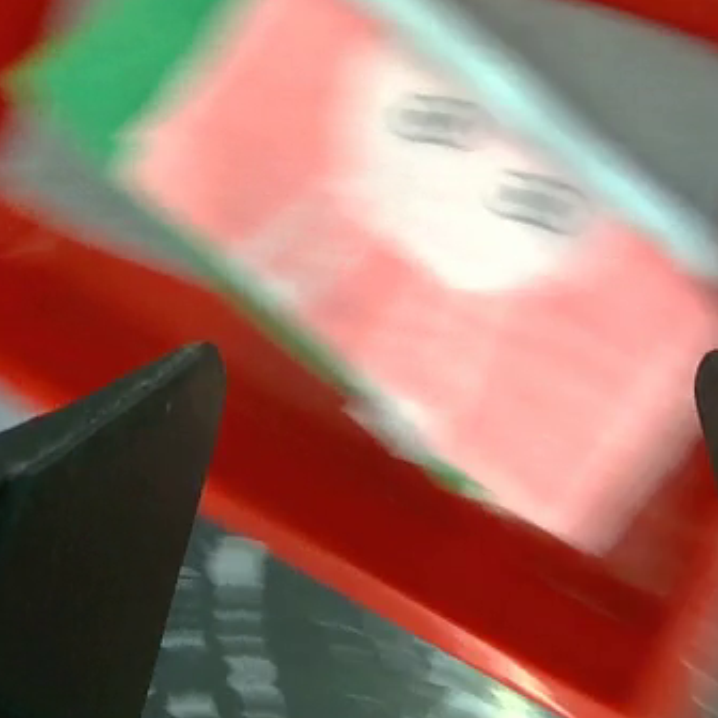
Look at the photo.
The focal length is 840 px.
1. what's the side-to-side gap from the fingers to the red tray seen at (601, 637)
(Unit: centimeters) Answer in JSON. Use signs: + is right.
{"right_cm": 5.8}
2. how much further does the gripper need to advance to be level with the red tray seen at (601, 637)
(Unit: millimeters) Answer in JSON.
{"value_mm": 26}
